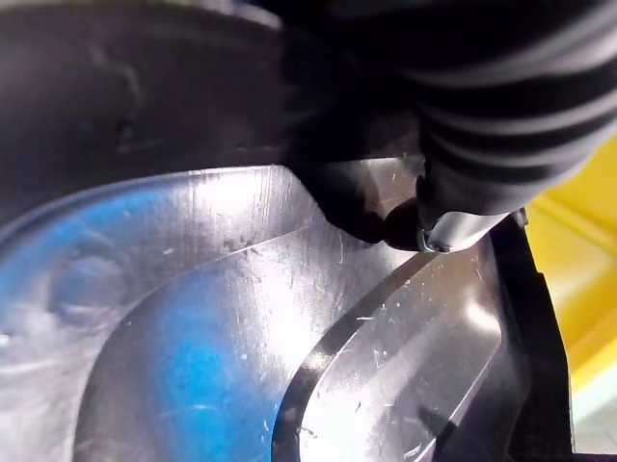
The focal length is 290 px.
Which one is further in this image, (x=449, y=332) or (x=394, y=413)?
(x=449, y=332)

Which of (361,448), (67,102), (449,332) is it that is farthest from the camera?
(449,332)

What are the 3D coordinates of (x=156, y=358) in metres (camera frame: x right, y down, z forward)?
(-0.032, 0.024, 0.060)

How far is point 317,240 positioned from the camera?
9.1cm

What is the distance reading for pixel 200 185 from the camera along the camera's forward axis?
0.06 meters

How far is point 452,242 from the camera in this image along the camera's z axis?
3.15 inches

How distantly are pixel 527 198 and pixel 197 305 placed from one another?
0.238ft

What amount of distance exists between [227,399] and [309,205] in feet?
0.18

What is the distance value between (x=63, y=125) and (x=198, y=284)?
37 mm

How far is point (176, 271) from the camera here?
6.3 centimetres

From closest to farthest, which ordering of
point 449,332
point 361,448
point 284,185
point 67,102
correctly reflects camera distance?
point 67,102 → point 284,185 → point 361,448 → point 449,332

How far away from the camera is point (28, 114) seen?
3.9 cm

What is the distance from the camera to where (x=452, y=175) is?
0.06 m

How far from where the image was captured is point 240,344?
0.07 m

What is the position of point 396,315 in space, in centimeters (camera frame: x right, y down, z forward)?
(3.3, 3.0, 11.7)

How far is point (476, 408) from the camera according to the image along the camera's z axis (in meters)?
0.15

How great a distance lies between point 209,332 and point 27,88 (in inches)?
2.08

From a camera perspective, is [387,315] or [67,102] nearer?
[67,102]

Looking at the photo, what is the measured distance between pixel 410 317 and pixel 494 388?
87mm

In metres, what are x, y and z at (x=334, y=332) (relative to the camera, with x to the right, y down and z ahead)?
(0.006, 0.030, 0.096)

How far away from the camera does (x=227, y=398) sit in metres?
0.07

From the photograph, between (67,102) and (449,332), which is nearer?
(67,102)
